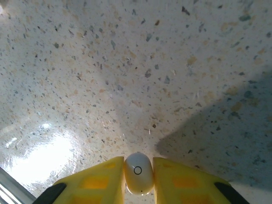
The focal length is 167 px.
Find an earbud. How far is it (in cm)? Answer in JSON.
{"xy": [138, 175], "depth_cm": 8.4}
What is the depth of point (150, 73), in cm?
8.0
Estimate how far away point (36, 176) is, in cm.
17.7
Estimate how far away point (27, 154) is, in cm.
17.0
